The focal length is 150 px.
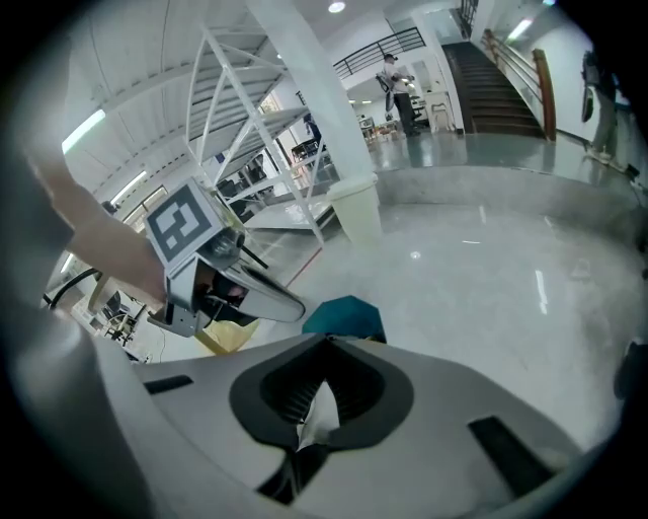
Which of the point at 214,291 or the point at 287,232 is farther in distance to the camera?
the point at 287,232

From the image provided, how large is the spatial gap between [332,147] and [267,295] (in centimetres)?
129.4

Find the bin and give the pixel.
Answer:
(347, 314)

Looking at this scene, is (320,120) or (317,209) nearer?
(320,120)

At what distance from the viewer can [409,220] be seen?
1.015 meters

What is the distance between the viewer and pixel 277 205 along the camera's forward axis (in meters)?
2.435

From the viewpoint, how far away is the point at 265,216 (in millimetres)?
2238

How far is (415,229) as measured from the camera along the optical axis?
3.026ft

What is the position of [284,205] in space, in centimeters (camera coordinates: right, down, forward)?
(-61.6, -77.0, 221.1)

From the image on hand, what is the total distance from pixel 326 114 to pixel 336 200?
2.331 feet

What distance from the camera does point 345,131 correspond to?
0.962m

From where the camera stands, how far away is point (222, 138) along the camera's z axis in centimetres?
149.6

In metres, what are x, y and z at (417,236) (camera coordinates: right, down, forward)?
(0.586, -0.121, 0.869)

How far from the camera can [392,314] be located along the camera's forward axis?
607 millimetres

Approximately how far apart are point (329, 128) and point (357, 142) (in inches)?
9.98

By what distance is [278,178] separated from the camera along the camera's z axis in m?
1.007

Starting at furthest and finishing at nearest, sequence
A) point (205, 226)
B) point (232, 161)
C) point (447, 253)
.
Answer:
point (232, 161), point (447, 253), point (205, 226)

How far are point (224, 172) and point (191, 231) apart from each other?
2.167 meters
